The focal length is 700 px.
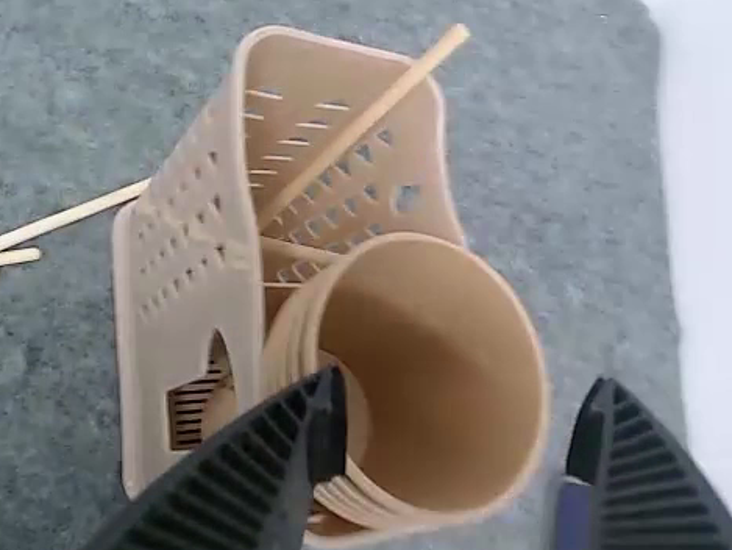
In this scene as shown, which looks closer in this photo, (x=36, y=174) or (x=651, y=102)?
(x=36, y=174)

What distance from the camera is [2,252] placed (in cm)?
30.7

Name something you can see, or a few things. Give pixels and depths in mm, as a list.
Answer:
- basket (184, 257): 251 mm

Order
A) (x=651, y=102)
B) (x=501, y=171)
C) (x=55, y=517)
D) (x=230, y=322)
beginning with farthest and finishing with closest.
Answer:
(x=651, y=102) → (x=501, y=171) → (x=55, y=517) → (x=230, y=322)

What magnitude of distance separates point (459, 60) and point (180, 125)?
207 mm

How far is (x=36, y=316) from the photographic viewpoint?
0.306m

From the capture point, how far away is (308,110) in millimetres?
266

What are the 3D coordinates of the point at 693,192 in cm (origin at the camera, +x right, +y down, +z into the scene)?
(26.6, -6.7, 56.0)

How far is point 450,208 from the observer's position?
0.250 metres

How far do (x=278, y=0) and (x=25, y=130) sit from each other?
0.164 m

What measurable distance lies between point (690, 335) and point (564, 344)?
0.435 feet

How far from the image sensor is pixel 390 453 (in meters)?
0.242

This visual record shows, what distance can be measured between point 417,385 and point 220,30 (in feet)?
0.806

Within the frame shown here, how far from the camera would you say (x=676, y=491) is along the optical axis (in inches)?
3.72

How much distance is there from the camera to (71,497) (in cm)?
29.5

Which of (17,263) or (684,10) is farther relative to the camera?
(684,10)

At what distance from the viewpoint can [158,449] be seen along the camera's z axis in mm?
284

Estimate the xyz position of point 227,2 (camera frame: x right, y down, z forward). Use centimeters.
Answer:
(-7.7, -15.1, 39.5)
